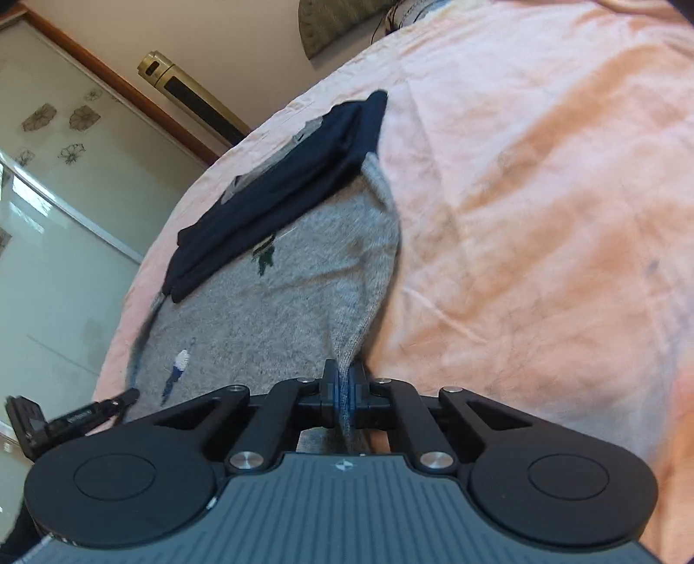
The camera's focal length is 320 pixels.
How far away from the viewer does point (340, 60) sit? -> 112.1 centimetres.
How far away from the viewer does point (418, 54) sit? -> 32.5 centimetres.
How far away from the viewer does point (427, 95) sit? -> 24.7 centimetres.
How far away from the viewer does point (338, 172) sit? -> 24.9 centimetres.
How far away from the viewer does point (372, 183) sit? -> 21.5 centimetres.
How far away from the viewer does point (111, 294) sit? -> 88.6 centimetres.
